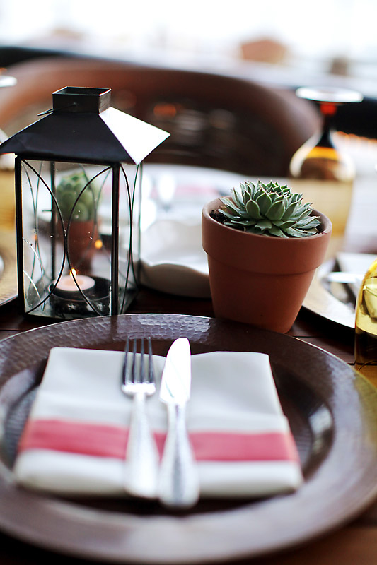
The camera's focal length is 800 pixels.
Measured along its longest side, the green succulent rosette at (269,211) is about 9cm.
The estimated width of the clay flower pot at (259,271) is 10cm.
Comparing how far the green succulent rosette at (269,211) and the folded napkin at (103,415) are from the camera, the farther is the green succulent rosette.
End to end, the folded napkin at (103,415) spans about 19cm.
